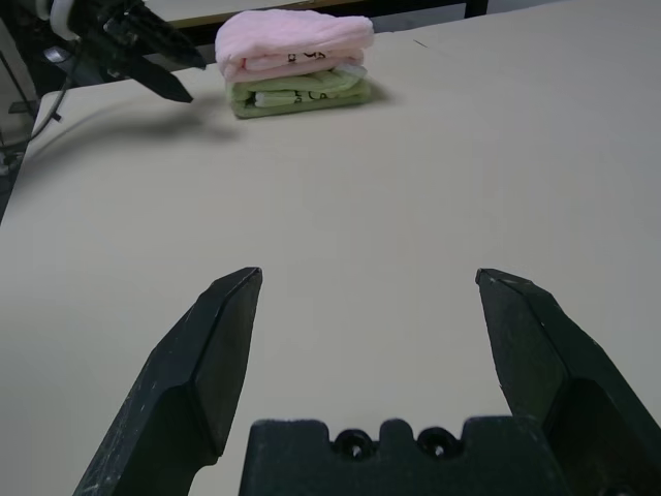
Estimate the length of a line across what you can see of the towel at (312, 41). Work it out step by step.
Physical span ≈ 17.9 cm
Edges: (216, 48), (373, 37)
Span in pixels = √((373 − 216)² + (48 − 37)²) = 157 px
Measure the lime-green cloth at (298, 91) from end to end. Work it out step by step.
Physical span ≈ 16.8 cm
Edges: (231, 101), (365, 82)
Span in pixels = √((365 − 231)² + (101 − 82)²) = 135 px
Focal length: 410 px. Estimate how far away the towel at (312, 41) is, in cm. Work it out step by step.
Distance = focal length × physical span ÷ span in pixels = 410 × 17.9 ÷ 157 = 46.7 cm
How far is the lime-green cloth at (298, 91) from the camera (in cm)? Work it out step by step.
Distance = focal length × physical span ÷ span in pixels = 410 × 16.8 ÷ 135 = 51.0 cm
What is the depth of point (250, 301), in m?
0.119
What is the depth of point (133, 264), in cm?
29.8
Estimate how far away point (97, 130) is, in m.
0.494
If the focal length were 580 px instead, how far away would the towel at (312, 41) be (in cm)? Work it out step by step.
Distance = focal length × physical span ÷ span in pixels = 580 × 17.9 ÷ 157 = 66.1 cm
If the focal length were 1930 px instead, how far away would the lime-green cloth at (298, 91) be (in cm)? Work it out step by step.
Distance = focal length × physical span ÷ span in pixels = 1930 × 16.8 ÷ 135 = 240.2 cm
